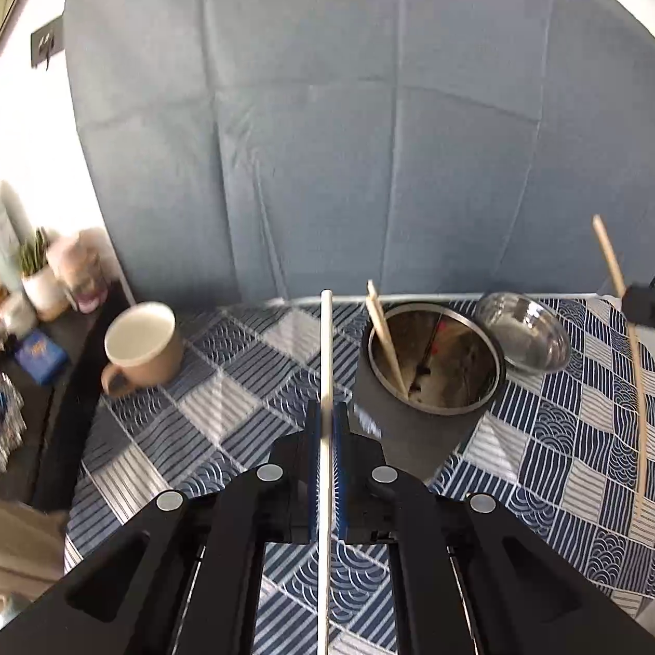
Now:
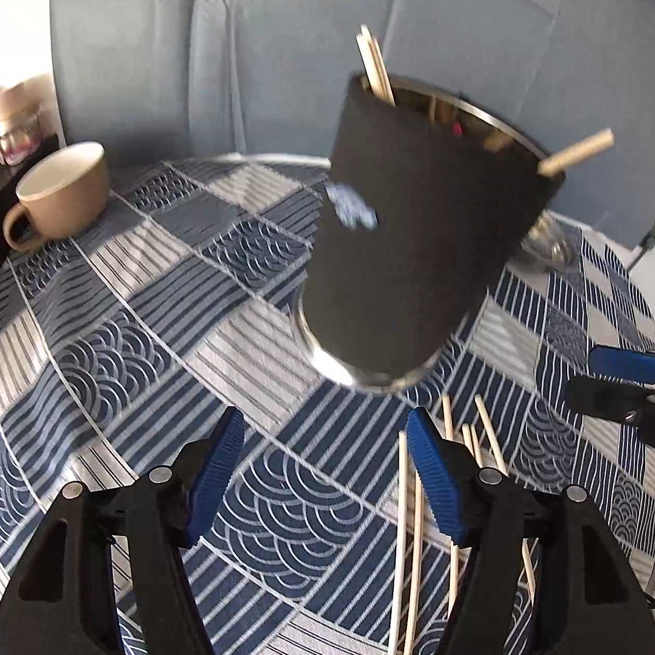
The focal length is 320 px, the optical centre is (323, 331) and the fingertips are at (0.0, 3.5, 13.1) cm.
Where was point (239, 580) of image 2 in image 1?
[309, 615]
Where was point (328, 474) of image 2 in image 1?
[364, 552]
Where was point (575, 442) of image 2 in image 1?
[553, 514]
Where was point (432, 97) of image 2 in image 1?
[423, 311]
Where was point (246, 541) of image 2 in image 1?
[313, 592]
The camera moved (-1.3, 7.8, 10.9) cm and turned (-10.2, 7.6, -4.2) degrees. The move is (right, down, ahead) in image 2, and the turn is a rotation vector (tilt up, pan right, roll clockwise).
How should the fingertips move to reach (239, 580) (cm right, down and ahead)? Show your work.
Same point in image 1: (309, 615)
Lens distortion: too large to triangulate
Depth by eye ~ 12.7 cm
Right of the camera ~ -4.4 cm
Down from the camera ~ 13.2 cm
From the fingertips = (right, down, depth) - fingertips = (-4.4, 13.2, 12.7) - (0.0, 3.5, 13.1) = (-4.4, 9.7, -0.4) cm
Between the fingers? no
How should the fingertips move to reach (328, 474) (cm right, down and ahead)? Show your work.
Same point in image 1: (364, 552)
Lens distortion: too large to triangulate
Depth by eye ~ 17.2 cm
Right of the camera ~ 0.3 cm
Down from the camera ~ 8.2 cm
From the fingertips = (right, down, depth) - fingertips = (0.3, 8.2, 17.2) - (0.0, 3.5, 13.1) = (0.3, 4.7, 4.1) cm
Between the fingers? no
